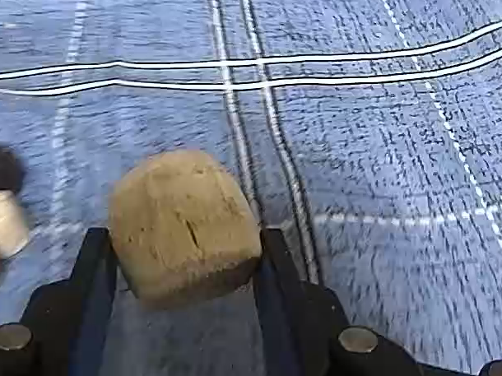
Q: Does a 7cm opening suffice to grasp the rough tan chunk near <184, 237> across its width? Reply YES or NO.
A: YES.
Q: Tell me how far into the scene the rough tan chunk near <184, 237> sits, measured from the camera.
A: 10.4cm.
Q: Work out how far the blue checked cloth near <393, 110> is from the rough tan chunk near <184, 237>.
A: 12.6cm.
